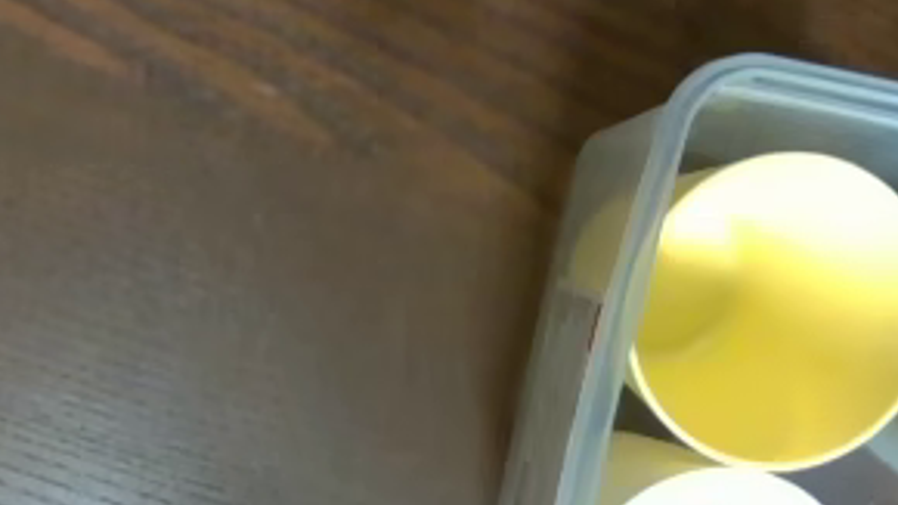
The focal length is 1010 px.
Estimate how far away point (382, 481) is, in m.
0.320
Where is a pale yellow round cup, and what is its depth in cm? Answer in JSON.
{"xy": [794, 292], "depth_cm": 28.5}
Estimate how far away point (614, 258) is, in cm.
22.9
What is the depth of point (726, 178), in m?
0.230
